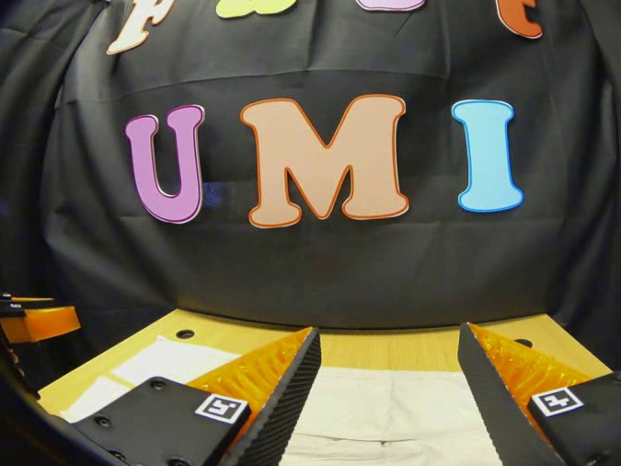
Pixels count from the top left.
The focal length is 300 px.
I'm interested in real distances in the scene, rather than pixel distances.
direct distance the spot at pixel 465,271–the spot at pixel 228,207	49.7 cm.
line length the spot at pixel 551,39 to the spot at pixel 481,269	67.0 cm.
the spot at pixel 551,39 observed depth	37.0 cm.
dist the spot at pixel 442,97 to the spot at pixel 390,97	10.6 cm.
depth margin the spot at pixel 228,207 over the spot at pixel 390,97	9.3 cm.
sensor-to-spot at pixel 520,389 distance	7.0 cm.
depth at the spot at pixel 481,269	51.7 cm.
